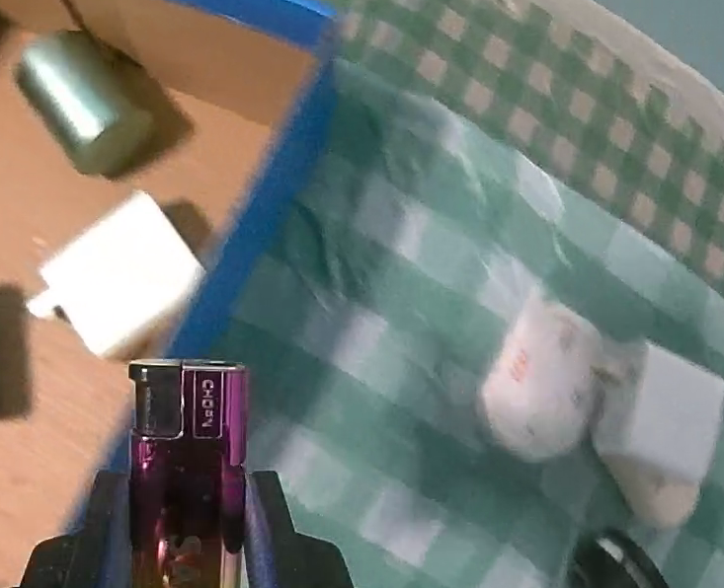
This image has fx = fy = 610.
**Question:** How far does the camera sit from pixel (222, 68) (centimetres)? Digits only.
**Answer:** 23.4

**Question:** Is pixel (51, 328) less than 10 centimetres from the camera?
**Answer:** no

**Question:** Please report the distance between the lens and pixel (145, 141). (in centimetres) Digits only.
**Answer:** 26.9

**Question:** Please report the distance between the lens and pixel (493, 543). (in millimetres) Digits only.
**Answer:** 262

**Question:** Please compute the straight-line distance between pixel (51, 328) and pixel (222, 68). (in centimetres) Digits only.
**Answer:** 13.9

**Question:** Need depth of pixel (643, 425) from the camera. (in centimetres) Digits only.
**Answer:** 22.5

